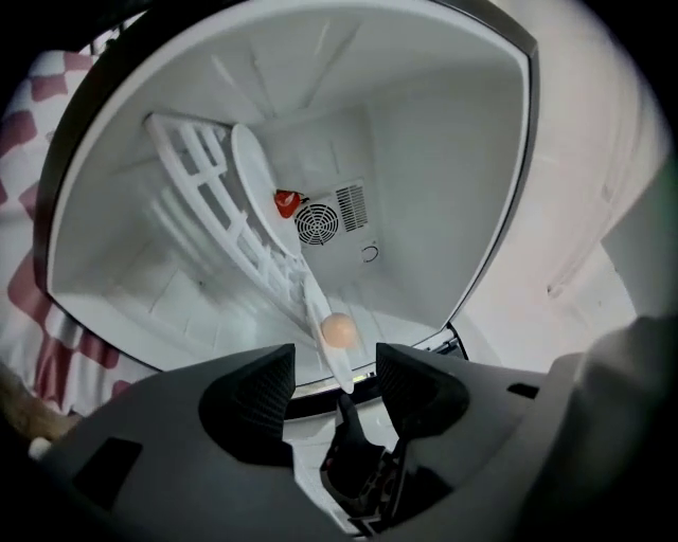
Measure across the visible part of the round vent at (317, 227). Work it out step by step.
True size: about 7.2 cm
Edges: (317, 204), (317, 244)
Apparent size = 244 - 204 = 40 px
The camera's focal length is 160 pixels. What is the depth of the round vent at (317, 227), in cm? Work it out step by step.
Depth = focal length * true size / apparent size = 160 * 7.2 / 40 = 28.8 cm
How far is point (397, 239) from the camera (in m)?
0.28
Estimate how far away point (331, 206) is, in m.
0.26
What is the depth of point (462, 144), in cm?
9.4
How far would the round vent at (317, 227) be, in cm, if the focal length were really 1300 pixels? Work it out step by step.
Depth = focal length * true size / apparent size = 1300 * 7.2 / 40 = 234.0 cm
